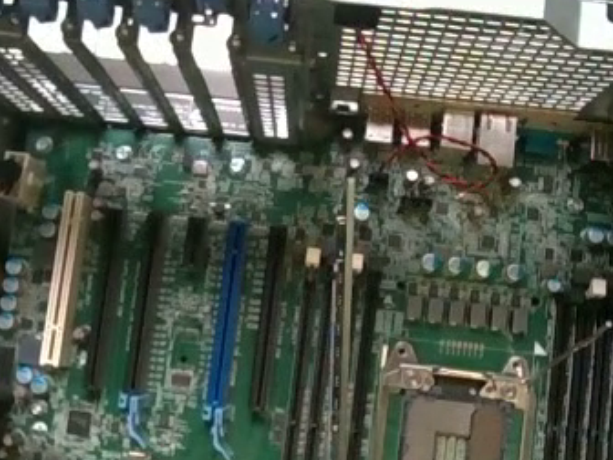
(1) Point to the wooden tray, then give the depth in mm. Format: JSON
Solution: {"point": null, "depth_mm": null}
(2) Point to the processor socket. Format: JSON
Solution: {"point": [449, 444]}
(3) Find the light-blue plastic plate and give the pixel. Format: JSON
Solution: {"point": null}
